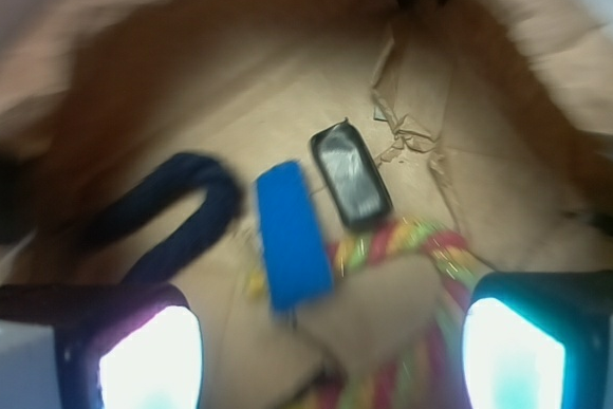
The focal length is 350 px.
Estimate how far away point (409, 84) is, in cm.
19.0
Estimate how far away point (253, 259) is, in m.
0.187
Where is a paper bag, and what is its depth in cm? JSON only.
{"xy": [503, 22], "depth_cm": 9.6}
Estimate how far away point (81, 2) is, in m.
0.121
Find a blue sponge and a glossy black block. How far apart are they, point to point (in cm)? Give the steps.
Blue sponge: at (293, 233), depth: about 16.1 cm
Glossy black block: at (352, 171), depth: about 15.6 cm
Difference in the image plane: about 3.9 cm
Depth difference = 16.1 - 15.6 = 0.5 cm
Straight-line distance = sqrt(difference in the image plane^2 + depth difference^2) = sqrt(3.9^2 + 0.5^2) = 3.9 cm
